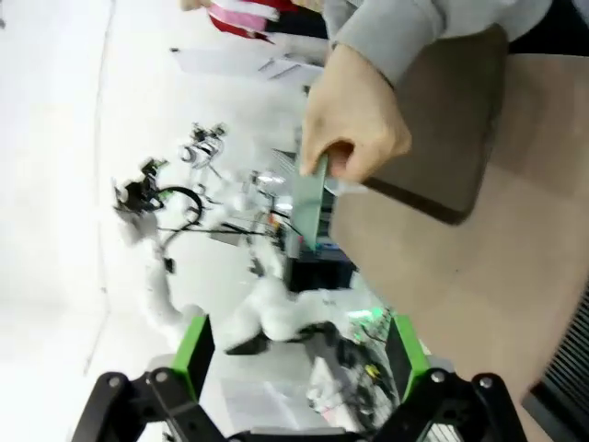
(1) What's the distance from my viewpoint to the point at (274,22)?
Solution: approximately 223.4 centimeters
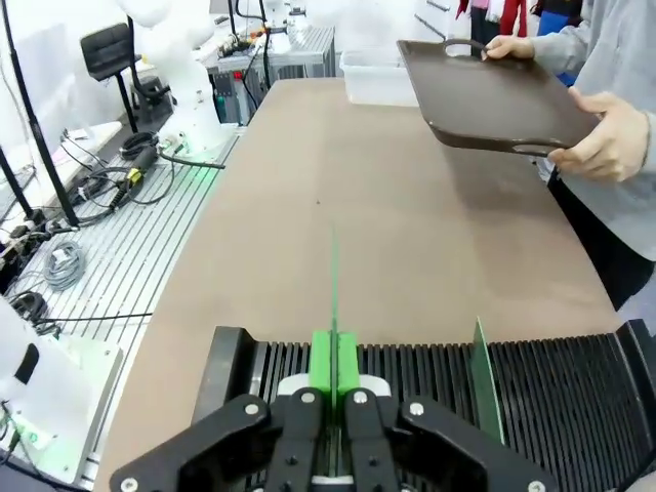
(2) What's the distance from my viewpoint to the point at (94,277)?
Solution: approximately 65.4 centimeters
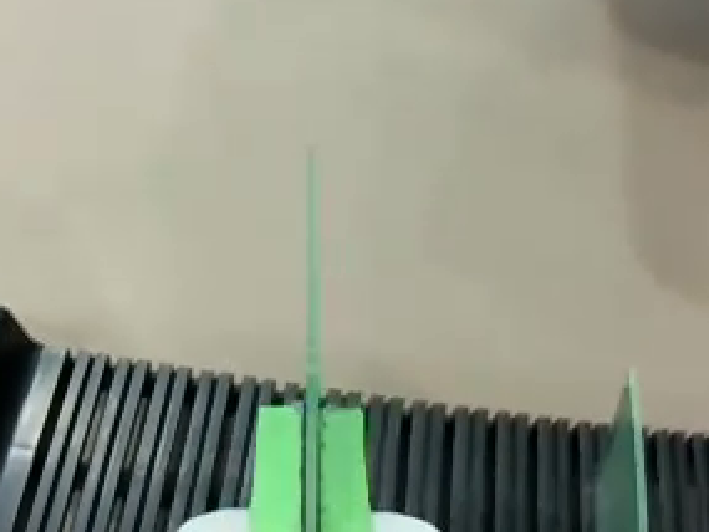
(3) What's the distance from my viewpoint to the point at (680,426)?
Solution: approximately 35.1 centimeters
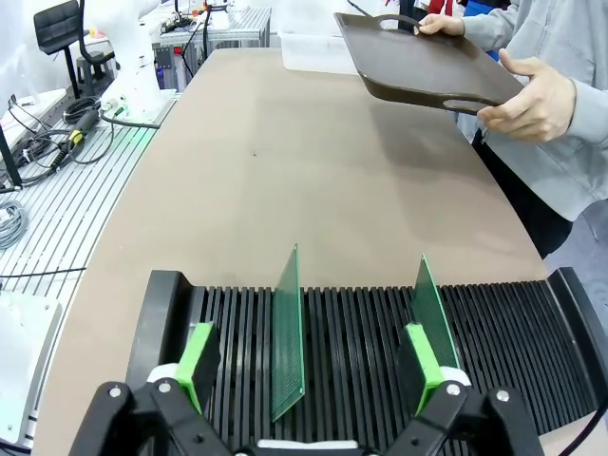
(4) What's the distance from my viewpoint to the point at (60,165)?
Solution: approximately 70.0 centimeters
